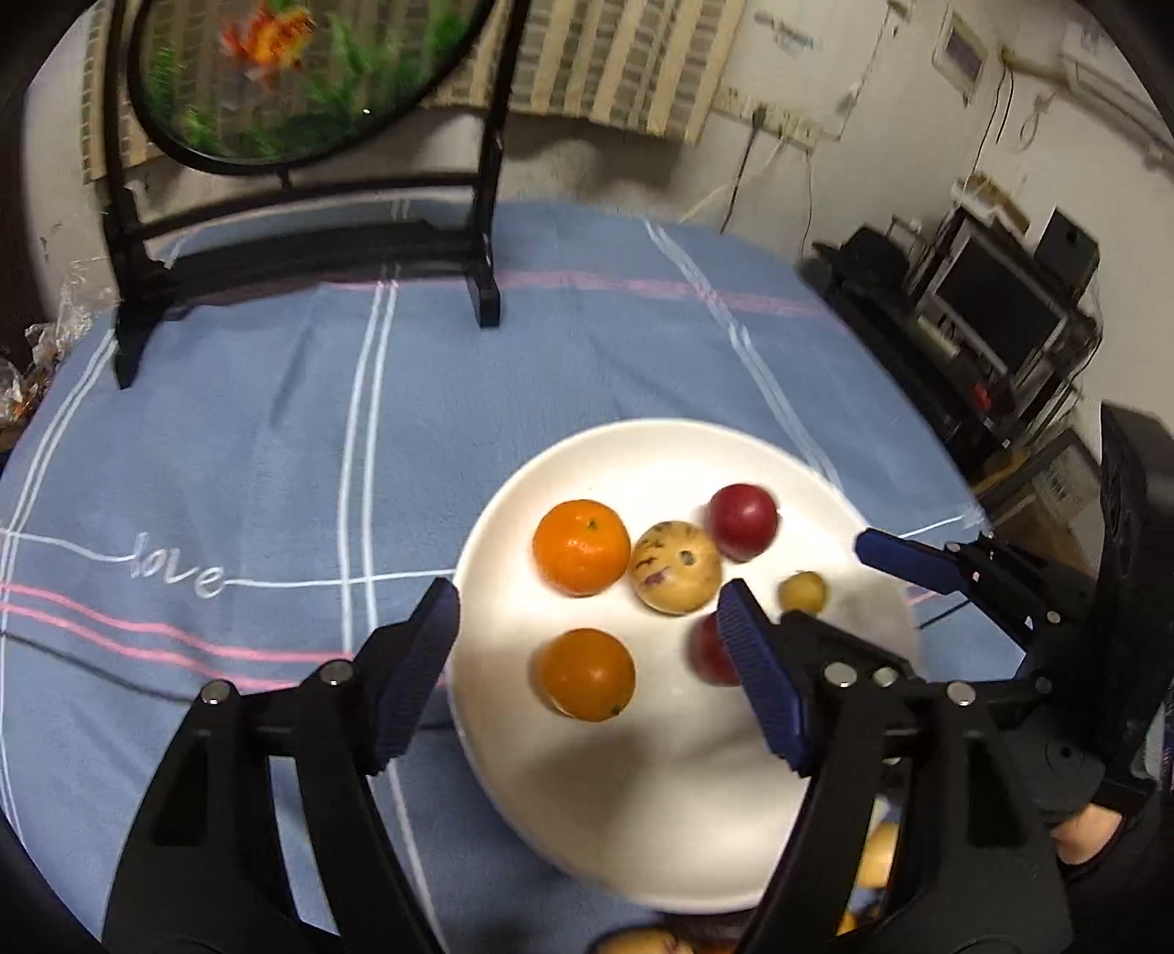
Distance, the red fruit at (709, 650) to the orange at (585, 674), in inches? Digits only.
2.4
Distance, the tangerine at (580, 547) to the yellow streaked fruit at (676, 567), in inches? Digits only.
1.8
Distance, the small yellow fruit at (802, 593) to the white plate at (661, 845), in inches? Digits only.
5.7
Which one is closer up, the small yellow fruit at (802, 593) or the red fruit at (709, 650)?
red fruit
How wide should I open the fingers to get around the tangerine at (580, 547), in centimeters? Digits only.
4.4
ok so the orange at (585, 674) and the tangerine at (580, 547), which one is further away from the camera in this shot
tangerine
